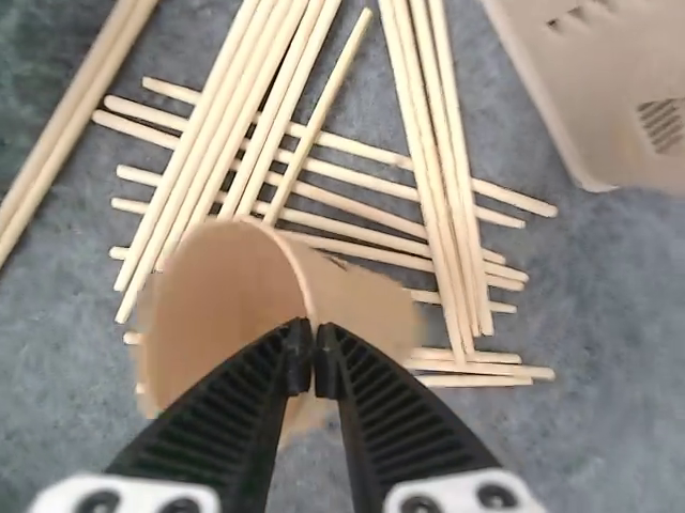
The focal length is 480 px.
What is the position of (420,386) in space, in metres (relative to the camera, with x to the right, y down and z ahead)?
(0.018, 0.029, 0.105)

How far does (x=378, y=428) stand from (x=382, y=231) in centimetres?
15.3

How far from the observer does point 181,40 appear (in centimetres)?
20.9

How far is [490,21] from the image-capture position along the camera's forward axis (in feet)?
0.724

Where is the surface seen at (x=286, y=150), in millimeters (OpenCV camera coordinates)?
(-23, -47, 224)

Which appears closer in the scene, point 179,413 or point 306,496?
point 179,413

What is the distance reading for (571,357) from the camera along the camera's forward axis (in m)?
0.269

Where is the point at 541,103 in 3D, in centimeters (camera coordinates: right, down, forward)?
(9.1, -6.7, 21.9)

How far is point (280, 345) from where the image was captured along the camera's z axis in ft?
0.403

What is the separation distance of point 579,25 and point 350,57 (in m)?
0.092

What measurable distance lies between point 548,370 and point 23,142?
28.0 centimetres

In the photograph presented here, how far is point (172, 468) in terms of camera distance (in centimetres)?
8.3

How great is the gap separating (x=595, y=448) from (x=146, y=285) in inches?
10.43

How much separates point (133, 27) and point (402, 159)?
129mm

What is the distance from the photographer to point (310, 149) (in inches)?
8.95

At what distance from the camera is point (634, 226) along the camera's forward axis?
258 millimetres

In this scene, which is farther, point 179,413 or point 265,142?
point 265,142

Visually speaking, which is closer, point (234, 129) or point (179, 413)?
point (179, 413)

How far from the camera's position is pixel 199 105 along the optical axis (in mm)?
213

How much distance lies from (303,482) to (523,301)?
152 mm

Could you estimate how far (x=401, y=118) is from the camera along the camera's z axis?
230 millimetres
